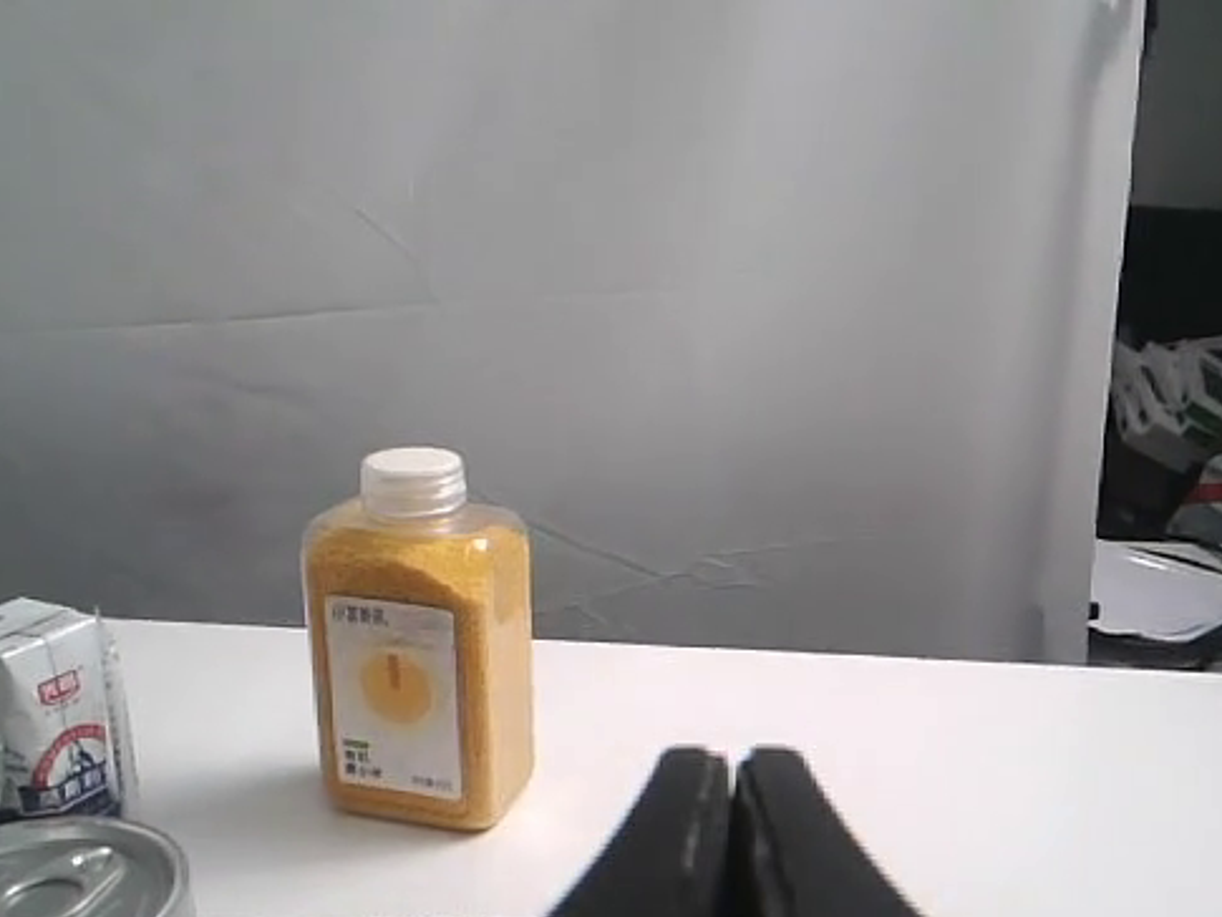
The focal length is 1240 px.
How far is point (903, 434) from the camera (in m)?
0.906
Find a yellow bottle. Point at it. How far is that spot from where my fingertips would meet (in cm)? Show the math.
Where the fingertips would meet: at (729, 903), depth: about 12.0 cm
Yellow bottle: at (416, 573), depth: about 49.9 cm
Ahead = object depth - fingertip depth = 49.9 - 12.0 = 37.9 cm
Right of the fingertips: about -12.1 cm
Down from the fingertips: about -2.6 cm
Straight-line distance = sqrt(ahead^2 + right^2 + down^2) = sqrt(37.9^2 + (-12.1)^2 + (-2.6)^2) = 39.9 cm
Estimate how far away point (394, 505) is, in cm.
50.3
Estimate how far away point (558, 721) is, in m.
0.635
